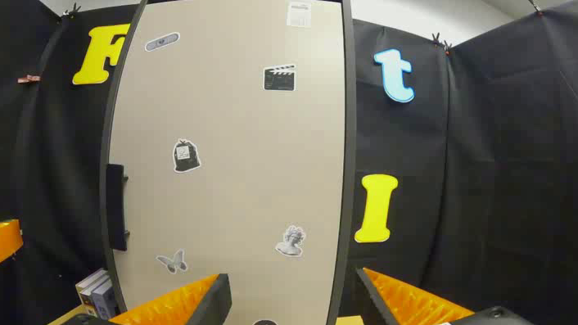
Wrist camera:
[request] Depth check: is the spot at pixel column 499, row 216 in front of the handle seen at column 115, row 207 from the camera's point of view? (Y/N)
[reply] N
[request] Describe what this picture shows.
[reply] A beige panel with dark edges, a black handle and several grey stickers stands in front of black draped sheeting with yellow and blue letters on it, while orange and black gripper fingers reach in from the bottom.
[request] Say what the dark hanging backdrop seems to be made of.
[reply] It seems to be made of black fabric or thin sheeting.
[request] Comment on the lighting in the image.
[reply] The scene is brightly lit overall, though the black backdrop stays quite dark.
